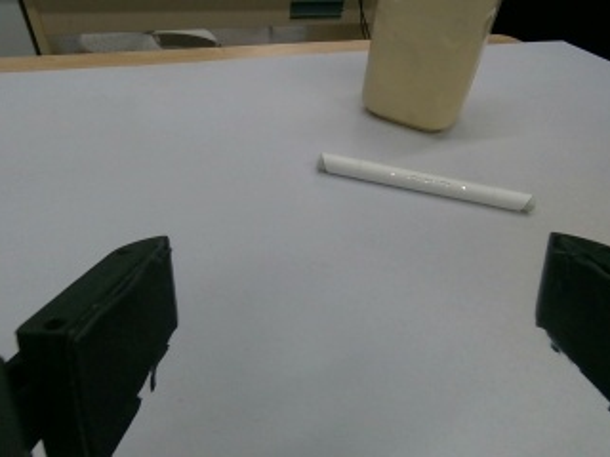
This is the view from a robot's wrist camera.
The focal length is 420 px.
How far away from the viewer does the point at (210, 298) sit?
Answer: The point at (210, 298) sits 0.201m from the camera.
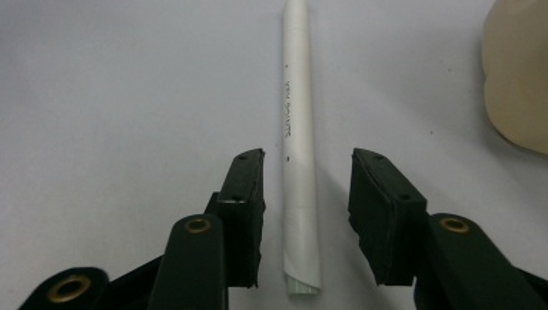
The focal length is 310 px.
How far away from the viewer does the point at (412, 53) sit?
Answer: The point at (412, 53) sits 0.155m from the camera.
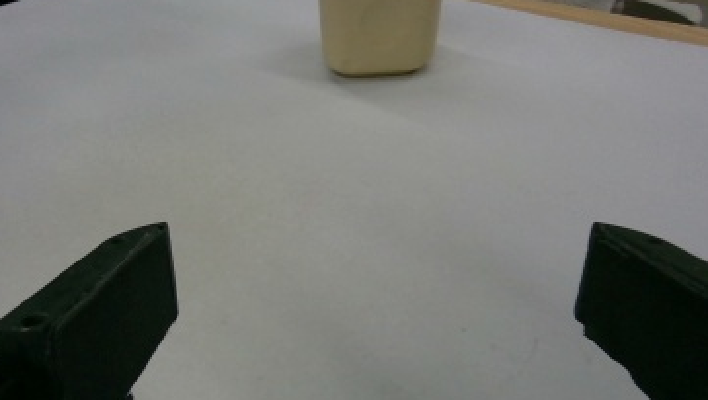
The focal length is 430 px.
How far away from the viewer does the point at (611, 373) sit?
Answer: The point at (611, 373) sits 0.155m from the camera.
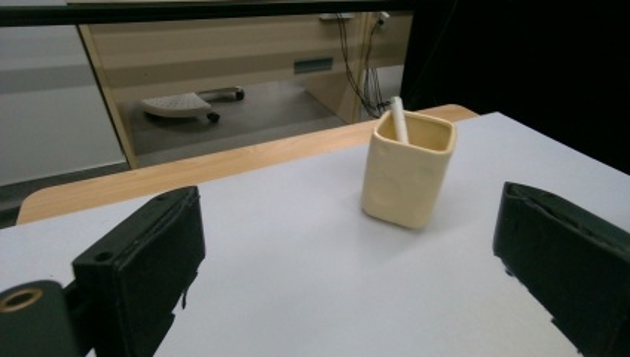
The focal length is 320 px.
How far away from the viewer does the point at (314, 176) sit?
Answer: The point at (314, 176) sits 0.455m from the camera.
